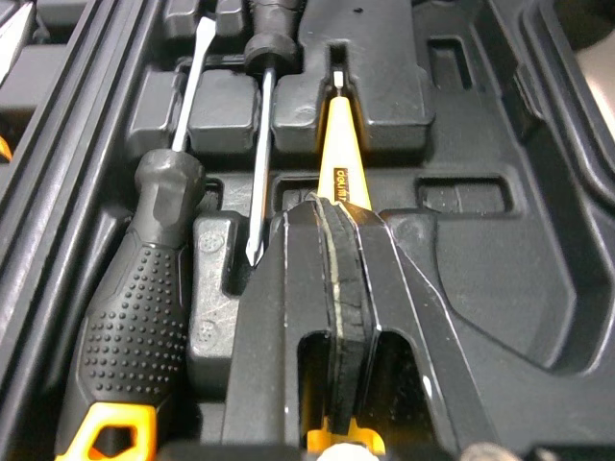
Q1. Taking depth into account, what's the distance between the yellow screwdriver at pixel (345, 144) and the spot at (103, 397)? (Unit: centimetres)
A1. approx 8.9 cm

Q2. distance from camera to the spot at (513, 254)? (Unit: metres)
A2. Its depth is about 0.104 m.

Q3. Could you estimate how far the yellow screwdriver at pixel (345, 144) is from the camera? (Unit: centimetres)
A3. Somewhere near 11.4 cm.

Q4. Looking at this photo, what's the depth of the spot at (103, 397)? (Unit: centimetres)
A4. Depth: 7.9 cm.

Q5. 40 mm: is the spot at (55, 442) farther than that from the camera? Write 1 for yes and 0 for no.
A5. 1

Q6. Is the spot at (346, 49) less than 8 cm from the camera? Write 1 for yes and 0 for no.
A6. 0

